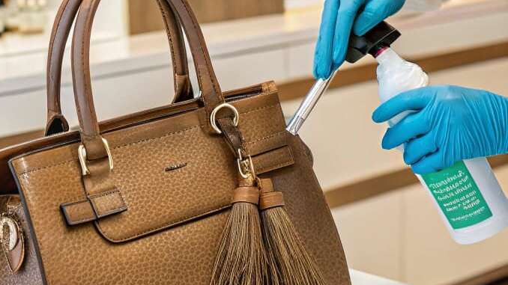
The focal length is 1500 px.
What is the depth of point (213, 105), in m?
1.327
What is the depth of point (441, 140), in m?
1.427
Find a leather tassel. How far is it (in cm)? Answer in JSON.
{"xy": [286, 259], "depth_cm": 128.6}
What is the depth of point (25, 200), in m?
1.205
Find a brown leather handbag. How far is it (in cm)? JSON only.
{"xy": [139, 257], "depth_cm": 124.7}
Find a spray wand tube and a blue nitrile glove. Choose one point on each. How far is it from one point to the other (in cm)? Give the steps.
Spray wand tube: at (351, 57), depth ~ 144.0 cm
Blue nitrile glove: at (355, 13), depth ~ 156.2 cm
Offset in the image plane ~ 5.7 cm
Depth offset = 156.2 - 144.0 = 12.2 cm
Distance = sqrt(offset in the image plane**2 + depth offset**2) = sqrt(5.7**2 + 12.2**2) = 13.5 cm
